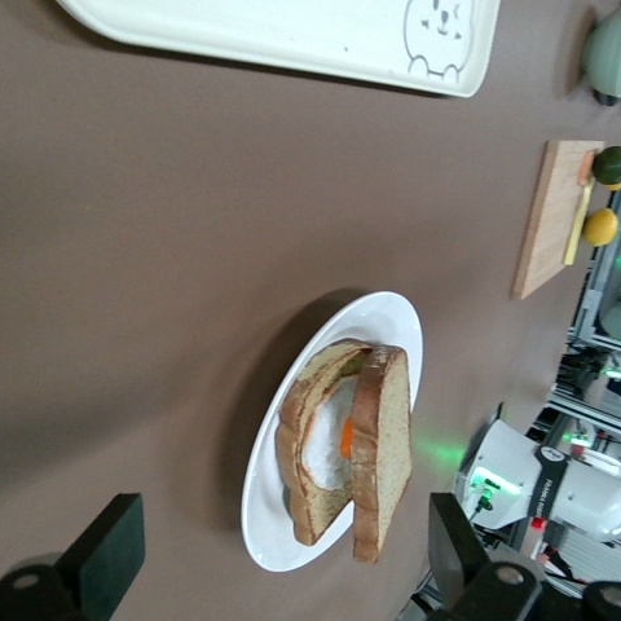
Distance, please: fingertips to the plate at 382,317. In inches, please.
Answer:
9.3 inches.
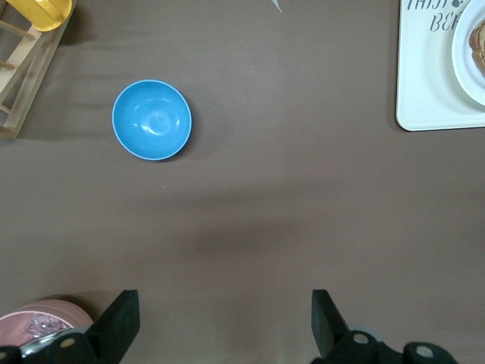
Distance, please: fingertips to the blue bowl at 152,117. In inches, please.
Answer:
17.5 inches.
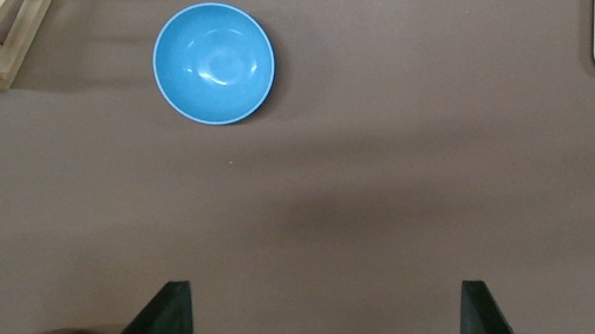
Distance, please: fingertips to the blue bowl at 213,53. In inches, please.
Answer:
17.1 inches.
